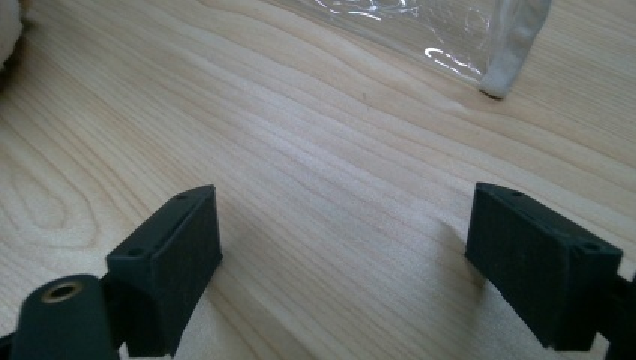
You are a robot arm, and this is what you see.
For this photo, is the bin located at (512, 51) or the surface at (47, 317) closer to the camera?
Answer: The surface at (47, 317).
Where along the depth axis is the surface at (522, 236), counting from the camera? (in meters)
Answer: 0.070 m.
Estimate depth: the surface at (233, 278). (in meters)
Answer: 0.104 m.
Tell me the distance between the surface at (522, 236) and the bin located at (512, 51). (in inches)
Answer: 3.5 in.
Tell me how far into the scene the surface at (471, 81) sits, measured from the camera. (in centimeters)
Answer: 14.2 cm.
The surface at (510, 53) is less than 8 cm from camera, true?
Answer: Nope.
